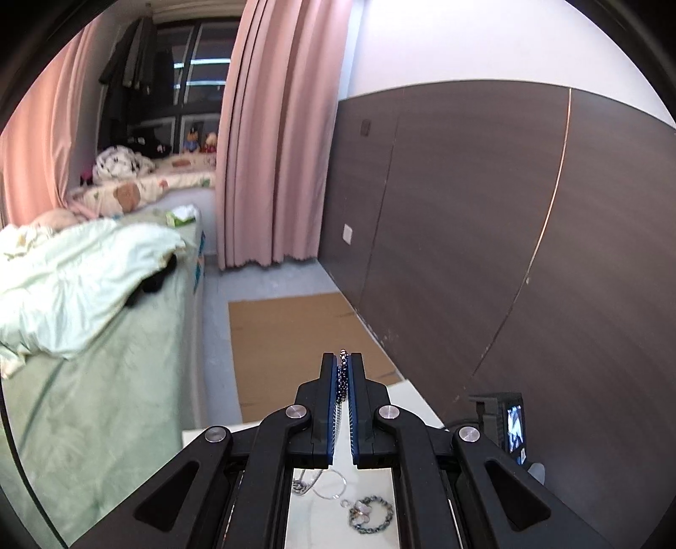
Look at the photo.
Checking: how far is the point at (379, 157) from my camera right now?
A: 1.73m B: 1.07m
B
Where along the depth axis is the point at (327, 75), counting from the camera?
A: 1.13m B: 0.74m
A
Does the point at (429, 452) or the point at (224, 360) sit farther from the camera?
A: the point at (224, 360) B: the point at (429, 452)
A
farther from camera: the point at (228, 350) or the point at (118, 293)?
A: the point at (228, 350) B: the point at (118, 293)
A
From the camera's point of view, is the point at (366, 226) more than 0.67m away?
A: Yes B: No
A
Judging from the image, how far is the point at (429, 452) from the point at (379, 157)?
A: 1.23m B: 1.79m
A
How far do you reckon the point at (366, 226) is from the point at (118, 293)?
A: 1.59m B: 1.08m
B
